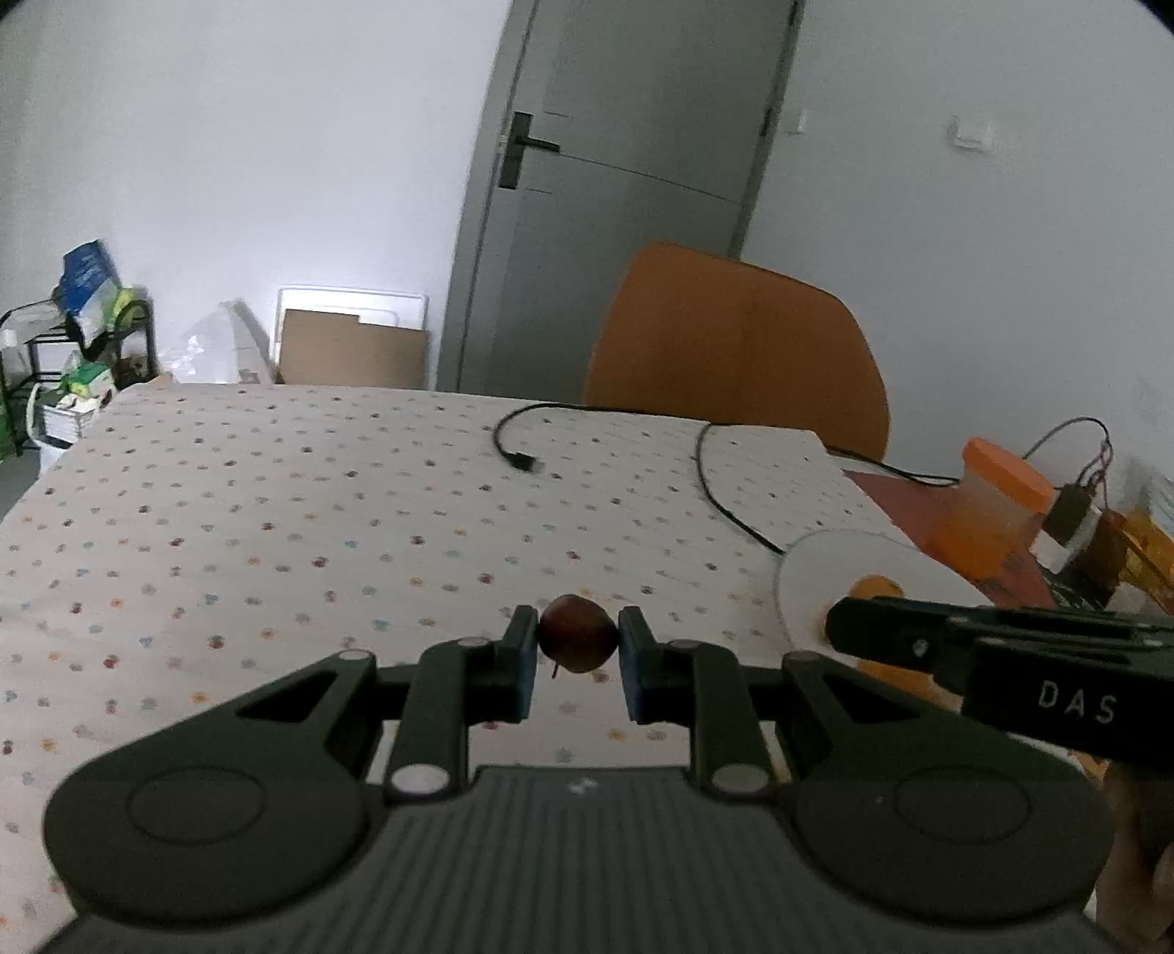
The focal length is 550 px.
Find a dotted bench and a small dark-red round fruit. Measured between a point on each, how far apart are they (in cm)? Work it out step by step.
Dotted bench: pixel (293, 499), depth ≈ 30.6 cm
Small dark-red round fruit: pixel (577, 643), depth ≈ 14.4 cm
Gap across the image ≈ 18.1 cm
Depth gap = 30.6 − 14.4 = 16.2 cm
Straight-line distance = √(gap across the image² + depth gap²) = √(18.1² + 16.2²) = 24.3 cm
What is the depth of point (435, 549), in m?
0.299
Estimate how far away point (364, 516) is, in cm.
30.8
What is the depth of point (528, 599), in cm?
28.4
